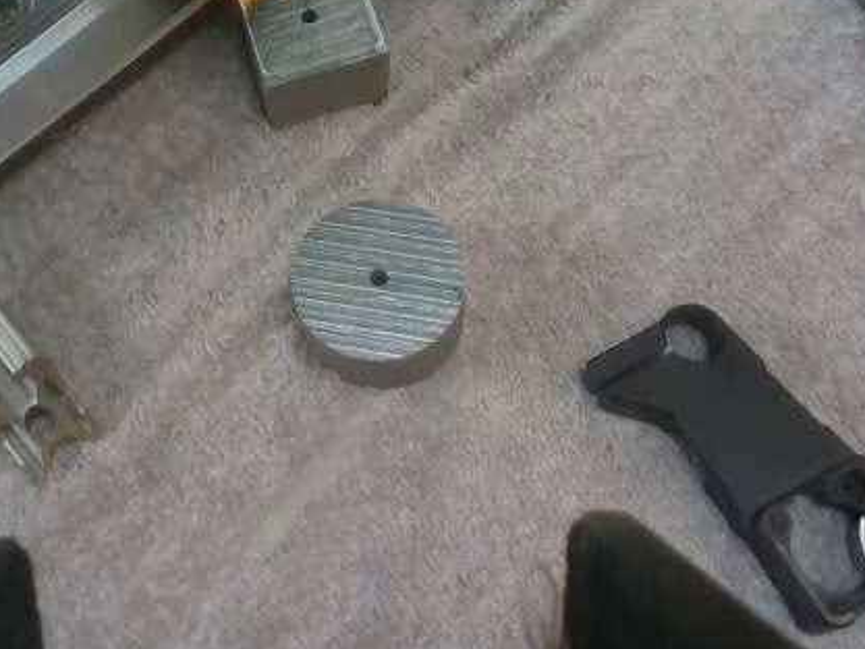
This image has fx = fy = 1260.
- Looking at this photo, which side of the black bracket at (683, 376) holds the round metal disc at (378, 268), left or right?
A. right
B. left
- B
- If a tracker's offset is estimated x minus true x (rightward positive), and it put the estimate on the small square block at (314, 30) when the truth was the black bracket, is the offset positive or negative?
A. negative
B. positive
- A
